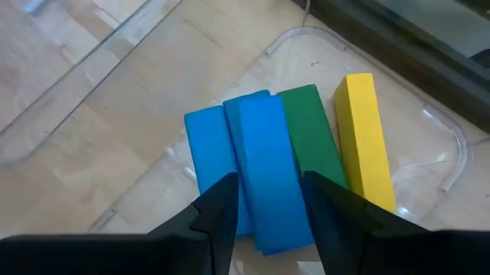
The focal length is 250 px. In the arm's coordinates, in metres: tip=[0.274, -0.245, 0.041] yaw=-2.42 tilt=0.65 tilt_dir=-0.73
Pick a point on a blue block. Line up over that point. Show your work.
Blue block: at (267, 172)
Going straight down, the gripper lands at: (271, 184)
Gap right in the image ≈ -0.002 m
Gap up in the image ≈ 0.007 m
Image right, in the arm's axes = (cos(yaw), sin(yaw)) = (cos(-2.42), sin(-2.42)) = (-0.751, -0.661)
Image up, in the arm's axes = (-sin(yaw), cos(yaw)) = (0.661, -0.751)
Move = gap right × image right + gap up × image up = -0.002 × (-0.751, -0.661) + 0.007 × (0.661, -0.751) = (0.006, -0.004) m
Target = tip + move = (0.274, -0.245) + (0.006, -0.004) = (0.280, -0.249) m
Distance to move = √(0.006² + (-0.004)²) = 0.007 m
Already lined up (within 0.02 m)? 0.007 < 0.02, so yes
